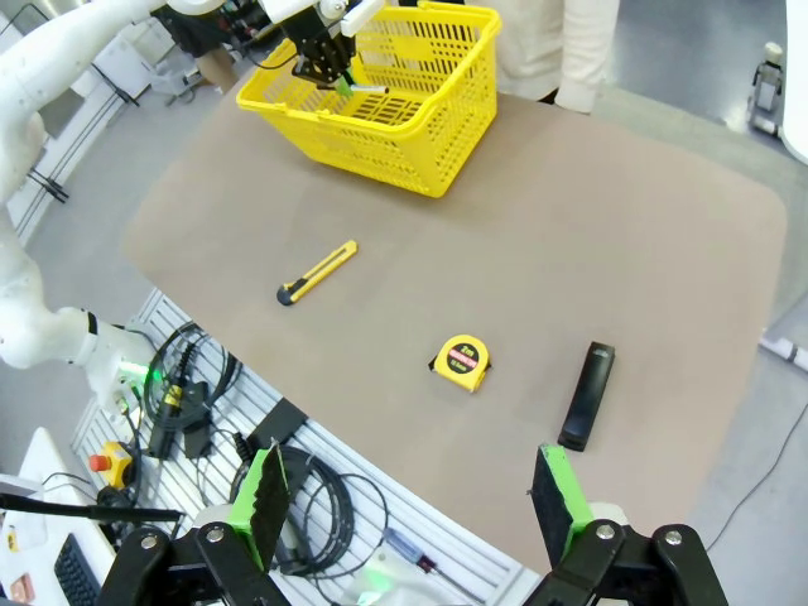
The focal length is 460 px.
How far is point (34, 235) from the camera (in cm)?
306.7
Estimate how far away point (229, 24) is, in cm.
246.5
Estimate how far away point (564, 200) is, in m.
0.593
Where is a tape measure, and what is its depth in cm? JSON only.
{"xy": [463, 360], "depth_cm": 53.4}
